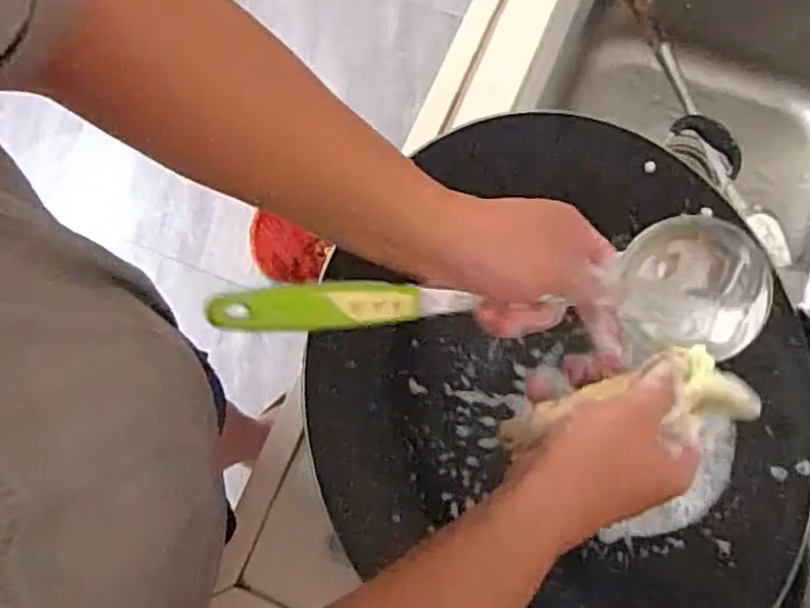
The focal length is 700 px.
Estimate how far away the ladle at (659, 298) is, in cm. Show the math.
Opposite edges: (207, 301), (769, 301)
Real size ≈ 33.6 cm
Size in the image = 769 − 207 = 562 px
Distance = focal length × real size / size in the image = 700 × 33.6 / 562 = 41.9 cm
